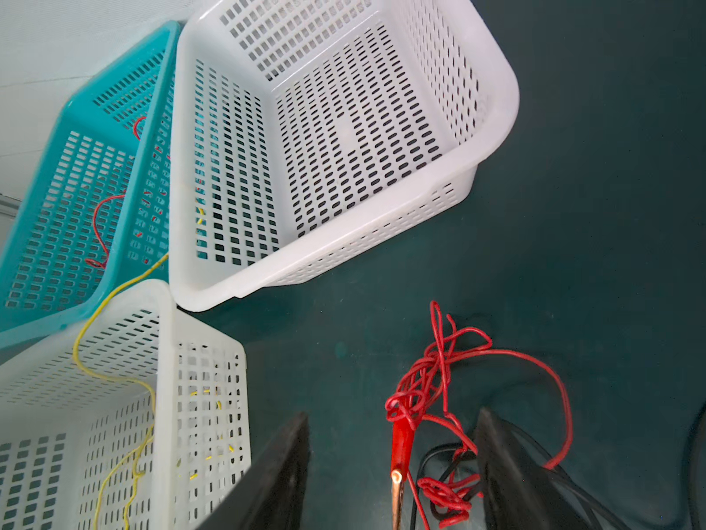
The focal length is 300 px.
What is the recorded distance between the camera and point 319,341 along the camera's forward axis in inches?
11.32

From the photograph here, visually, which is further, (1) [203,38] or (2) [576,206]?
(1) [203,38]

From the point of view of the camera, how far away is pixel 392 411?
0.189m

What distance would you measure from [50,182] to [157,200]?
0.255 m

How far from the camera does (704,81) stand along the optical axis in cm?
17.5

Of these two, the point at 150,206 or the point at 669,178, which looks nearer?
the point at 669,178

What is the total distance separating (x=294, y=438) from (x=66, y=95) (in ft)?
2.137

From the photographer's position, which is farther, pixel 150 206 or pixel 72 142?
pixel 72 142

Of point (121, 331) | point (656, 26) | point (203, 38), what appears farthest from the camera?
point (203, 38)

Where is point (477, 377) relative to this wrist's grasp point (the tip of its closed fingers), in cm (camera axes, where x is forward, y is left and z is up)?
(11.3, -8.0, -2.9)

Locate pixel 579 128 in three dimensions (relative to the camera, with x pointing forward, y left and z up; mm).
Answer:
(212, -181, 103)

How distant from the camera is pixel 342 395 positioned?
0.260 meters

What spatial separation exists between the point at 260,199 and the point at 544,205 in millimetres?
276

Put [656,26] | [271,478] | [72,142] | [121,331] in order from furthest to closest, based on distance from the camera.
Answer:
[72,142]
[121,331]
[656,26]
[271,478]

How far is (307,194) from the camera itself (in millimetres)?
337

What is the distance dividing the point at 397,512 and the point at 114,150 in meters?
0.625

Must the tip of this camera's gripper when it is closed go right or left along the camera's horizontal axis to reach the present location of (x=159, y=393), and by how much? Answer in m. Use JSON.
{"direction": "left", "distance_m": 0.134}

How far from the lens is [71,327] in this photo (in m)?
0.290

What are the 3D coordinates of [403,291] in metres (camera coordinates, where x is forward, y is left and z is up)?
(0.256, -0.047, -0.022)

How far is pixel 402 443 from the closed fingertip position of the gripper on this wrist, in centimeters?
9.8

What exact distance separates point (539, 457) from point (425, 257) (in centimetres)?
15.3

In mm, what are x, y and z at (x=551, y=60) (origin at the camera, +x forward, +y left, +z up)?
(238, -178, 172)

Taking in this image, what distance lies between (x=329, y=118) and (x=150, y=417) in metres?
0.378

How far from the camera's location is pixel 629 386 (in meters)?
0.161

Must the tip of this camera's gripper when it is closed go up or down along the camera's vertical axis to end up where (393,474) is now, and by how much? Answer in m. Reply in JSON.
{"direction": "down", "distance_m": 0.067}

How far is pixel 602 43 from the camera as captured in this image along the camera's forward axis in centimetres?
21.8

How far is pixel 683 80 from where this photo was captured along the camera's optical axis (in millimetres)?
182
